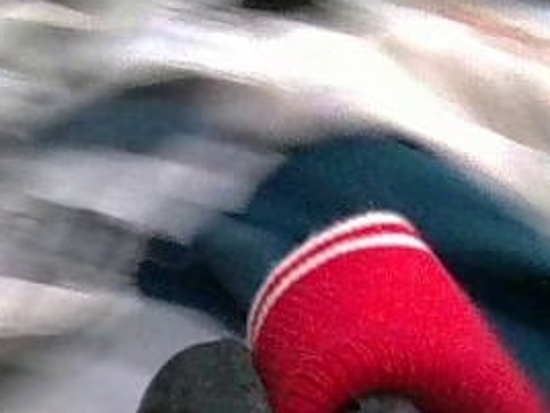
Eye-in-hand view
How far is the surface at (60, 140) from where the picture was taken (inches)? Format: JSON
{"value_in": 14.6}
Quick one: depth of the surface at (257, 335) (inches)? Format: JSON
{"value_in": 3.4}
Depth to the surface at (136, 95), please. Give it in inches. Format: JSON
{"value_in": 15.9}
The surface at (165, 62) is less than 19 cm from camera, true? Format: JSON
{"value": false}
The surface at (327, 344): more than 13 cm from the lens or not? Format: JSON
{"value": false}
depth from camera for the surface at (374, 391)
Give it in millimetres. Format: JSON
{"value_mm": 76}
